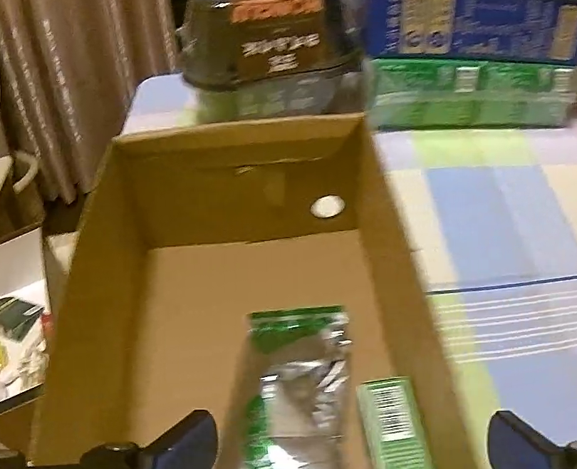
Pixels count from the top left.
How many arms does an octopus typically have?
An octopus typically has eight arms.
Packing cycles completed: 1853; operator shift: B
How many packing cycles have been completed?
A total of 1853 packing cycles have been completed.
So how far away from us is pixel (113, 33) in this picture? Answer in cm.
148.2 cm from the camera.
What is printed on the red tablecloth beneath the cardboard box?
The tablecloth is not red; it is mainly pale blue, green and white.
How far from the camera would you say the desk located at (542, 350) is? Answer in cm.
Depth: 39.5 cm.
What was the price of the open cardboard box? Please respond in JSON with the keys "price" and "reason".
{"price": null, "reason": "The price of the cardboard box cannot be determined from the photo."}
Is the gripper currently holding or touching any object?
The gripper does not appear to be holding anything, as its dark fingertips are far apart at the lower edge of the view.
